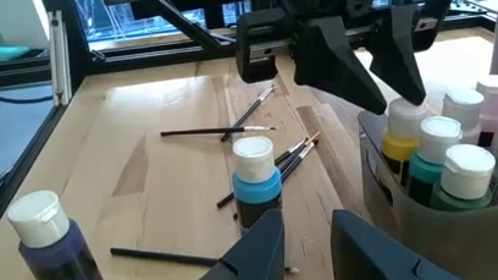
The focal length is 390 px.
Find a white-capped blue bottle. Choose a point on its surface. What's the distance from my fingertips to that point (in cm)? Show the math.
Where the fingertips would meet: pixel (313, 222), depth ≈ 10.9 cm
White-capped blue bottle: pixel (258, 174), depth ≈ 25.9 cm
Ahead = object depth - fingertip depth = 25.9 - 10.9 = 15.0 cm
Right of the fingertips ≈ -2.2 cm
Down from the fingertips ≈ -0.6 cm
Total distance = √(ahead² + right² + down²) = √(15.0² + (-2.2)² + (-0.6)²) = 15.2 cm
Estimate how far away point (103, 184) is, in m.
0.406
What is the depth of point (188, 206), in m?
0.370
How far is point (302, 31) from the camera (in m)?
0.292
